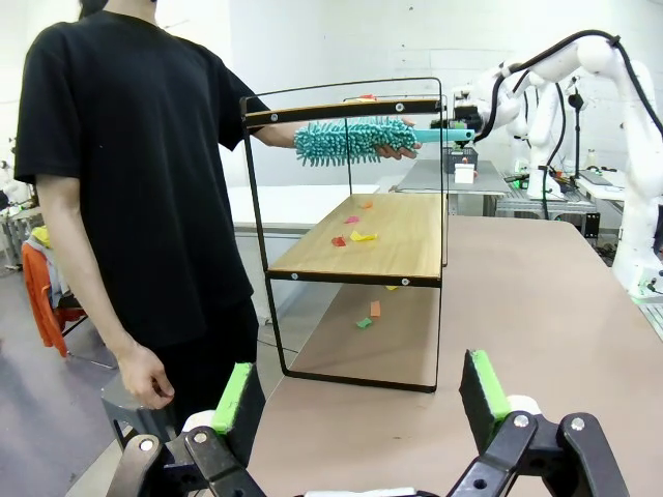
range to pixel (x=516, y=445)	78 mm
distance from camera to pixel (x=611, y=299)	575 mm
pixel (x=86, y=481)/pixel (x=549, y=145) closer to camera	pixel (x=86, y=481)
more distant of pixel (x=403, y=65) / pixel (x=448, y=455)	pixel (x=403, y=65)
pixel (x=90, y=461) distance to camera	1148 mm
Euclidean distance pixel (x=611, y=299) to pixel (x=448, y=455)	489 mm
